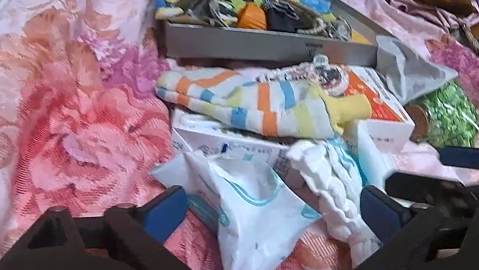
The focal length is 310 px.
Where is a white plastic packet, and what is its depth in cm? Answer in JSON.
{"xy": [260, 217], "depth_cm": 14.7}
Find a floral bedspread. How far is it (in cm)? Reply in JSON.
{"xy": [50, 113], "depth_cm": 16.0}
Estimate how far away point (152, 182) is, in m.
0.170
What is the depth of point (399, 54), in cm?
39.4
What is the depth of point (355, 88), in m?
0.351
